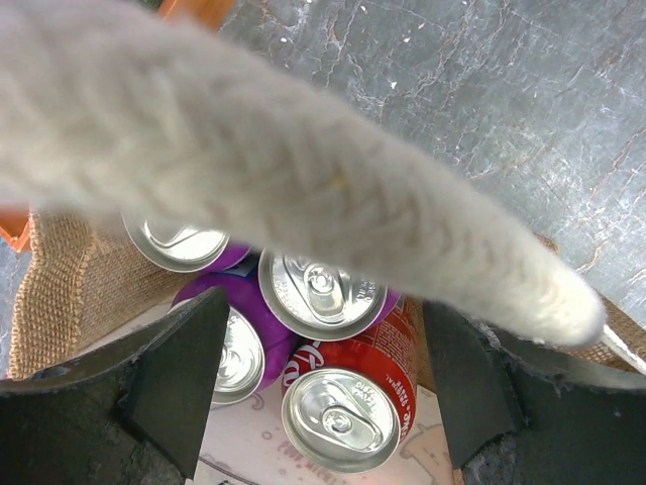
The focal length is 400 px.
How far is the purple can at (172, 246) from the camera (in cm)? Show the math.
Actual size ≈ 5.0 cm
Endpoints: (131, 239), (243, 259)
Apparent size = √((243 − 131)² + (259 − 239)²) = 114 px
Depth = focal length × actual size ÷ apparent size = 400 × 5.0 ÷ 114 = 17.5 cm
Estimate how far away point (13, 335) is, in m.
0.159
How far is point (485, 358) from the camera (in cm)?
8.8
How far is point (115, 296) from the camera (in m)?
0.208
